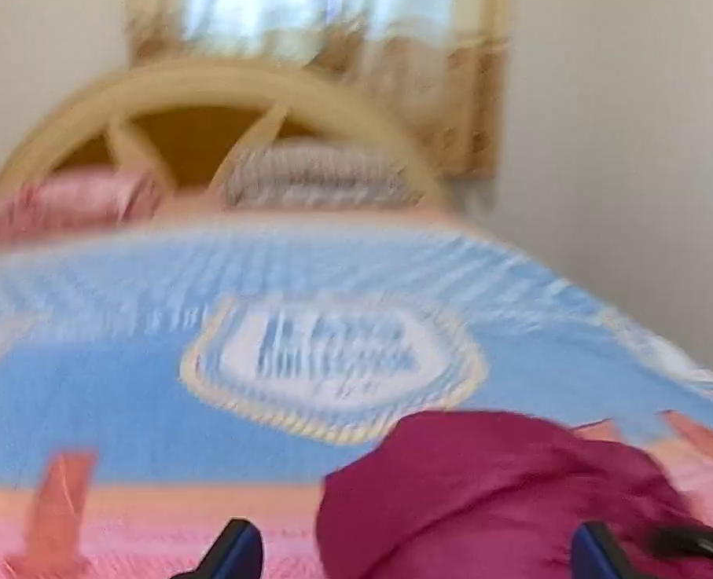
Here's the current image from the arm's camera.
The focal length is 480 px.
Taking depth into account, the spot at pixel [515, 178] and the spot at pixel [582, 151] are thirty-six centimetres apart.
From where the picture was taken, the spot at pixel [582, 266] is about two hundred two centimetres away.
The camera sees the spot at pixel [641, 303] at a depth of one hundred sixty-five centimetres.
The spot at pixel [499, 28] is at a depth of one hundred seventy-three centimetres.
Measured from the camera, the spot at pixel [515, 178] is two hundred two centimetres away.
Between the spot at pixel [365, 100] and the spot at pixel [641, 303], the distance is one hundred thirty-one centimetres.
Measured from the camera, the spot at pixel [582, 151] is one hundred ninety-nine centimetres away.
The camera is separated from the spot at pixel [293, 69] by one hundred sixty-five centimetres.
